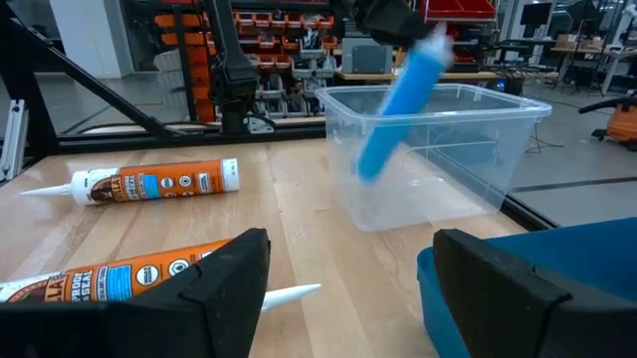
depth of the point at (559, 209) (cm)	208.3
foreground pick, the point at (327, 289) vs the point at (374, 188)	point at (327, 289)
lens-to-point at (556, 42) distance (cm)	435.9
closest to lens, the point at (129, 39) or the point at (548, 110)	point at (548, 110)
